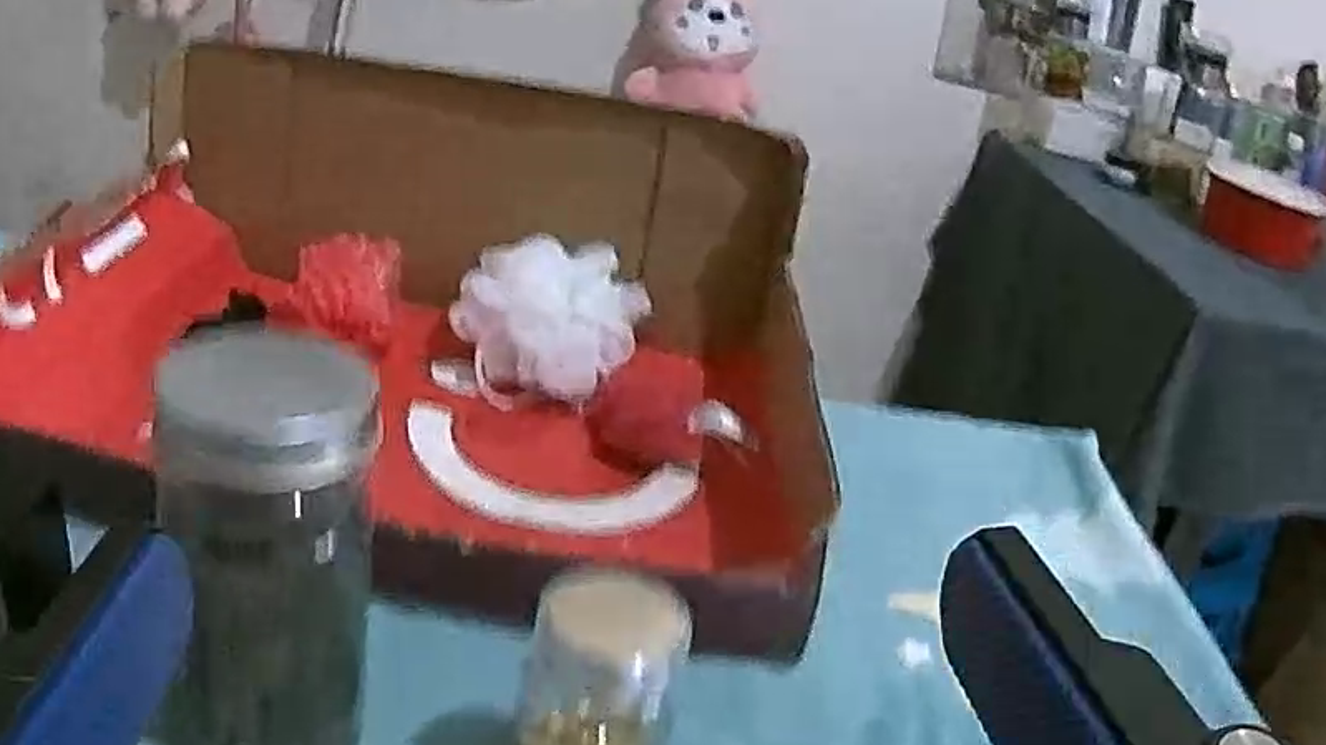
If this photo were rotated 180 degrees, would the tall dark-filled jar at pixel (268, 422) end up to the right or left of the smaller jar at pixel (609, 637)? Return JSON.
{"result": "right"}
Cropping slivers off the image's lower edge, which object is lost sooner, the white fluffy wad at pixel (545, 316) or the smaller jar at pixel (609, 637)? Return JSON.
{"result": "the smaller jar"}
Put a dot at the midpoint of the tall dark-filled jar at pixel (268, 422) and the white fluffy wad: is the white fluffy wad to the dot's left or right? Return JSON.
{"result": "right"}
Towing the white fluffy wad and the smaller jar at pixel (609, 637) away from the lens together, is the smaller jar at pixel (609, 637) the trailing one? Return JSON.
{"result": "yes"}
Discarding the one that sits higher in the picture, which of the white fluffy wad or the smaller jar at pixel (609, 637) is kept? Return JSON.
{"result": "the smaller jar"}
